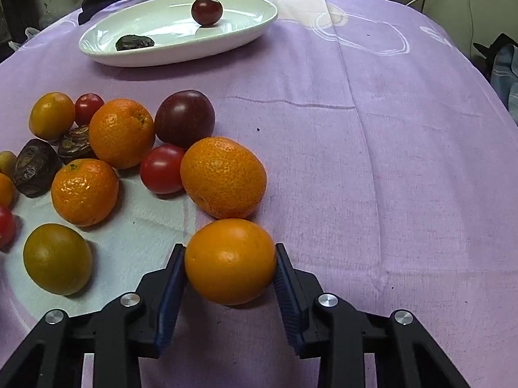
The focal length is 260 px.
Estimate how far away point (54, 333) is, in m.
0.054
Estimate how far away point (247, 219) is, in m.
0.142
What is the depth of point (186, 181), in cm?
12.8
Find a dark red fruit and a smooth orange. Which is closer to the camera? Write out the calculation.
Dark red fruit: at (206, 11), depth ≈ 28.3 cm
Smooth orange: at (230, 261), depth ≈ 9.5 cm
Compare the depths: 9.5 < 28.3
Closer: smooth orange
